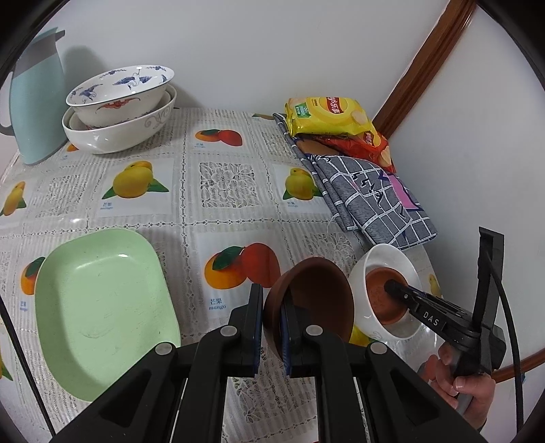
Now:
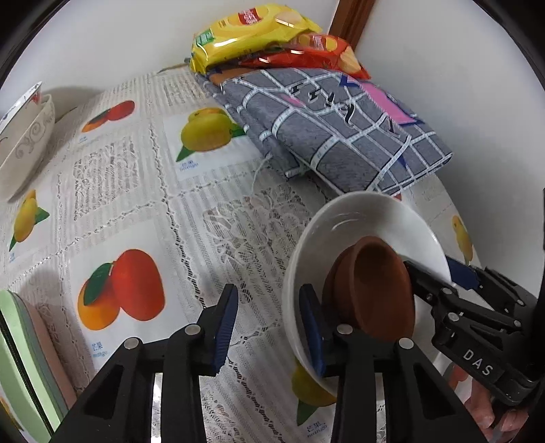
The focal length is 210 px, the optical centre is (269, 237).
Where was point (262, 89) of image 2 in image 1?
[342, 173]
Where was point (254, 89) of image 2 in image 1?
[338, 172]
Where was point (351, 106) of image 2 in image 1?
[381, 193]
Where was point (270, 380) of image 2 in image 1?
hidden
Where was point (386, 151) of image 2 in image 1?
[396, 226]
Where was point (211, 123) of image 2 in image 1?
[302, 181]
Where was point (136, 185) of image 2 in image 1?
[258, 204]
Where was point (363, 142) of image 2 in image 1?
[385, 219]
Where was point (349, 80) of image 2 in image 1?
[384, 175]
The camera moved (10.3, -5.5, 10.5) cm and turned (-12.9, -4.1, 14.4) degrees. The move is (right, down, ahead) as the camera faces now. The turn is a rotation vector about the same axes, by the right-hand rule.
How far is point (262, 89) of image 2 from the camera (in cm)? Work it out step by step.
Same point in image 1: (342, 173)
Lens distortion: too large to triangulate
Depth by eye ≈ 15.7 cm
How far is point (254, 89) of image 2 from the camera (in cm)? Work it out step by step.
Same point in image 1: (338, 172)
Lens distortion: too large to triangulate
Depth by eye ≈ 15.5 cm
